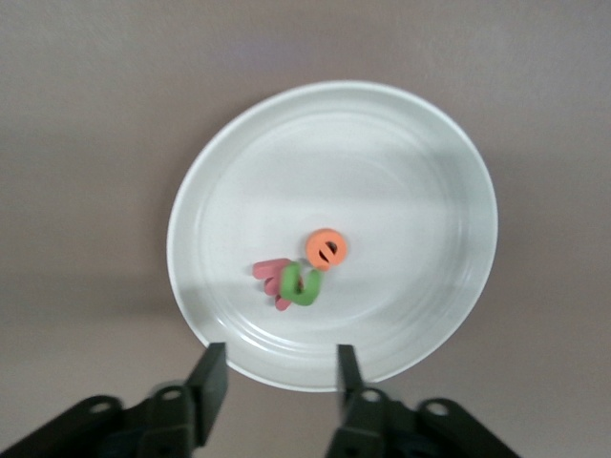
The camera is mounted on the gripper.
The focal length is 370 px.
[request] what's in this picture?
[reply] a round white plate on a plain greyish-brown surface holds a few small orange, green and pink pieces, with two black gripper fingers at the bottom edge.
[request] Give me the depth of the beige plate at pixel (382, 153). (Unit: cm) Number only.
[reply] 22.0
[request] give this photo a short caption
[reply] small colourful pieces on a white plate
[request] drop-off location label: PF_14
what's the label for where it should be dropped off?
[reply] PF_14
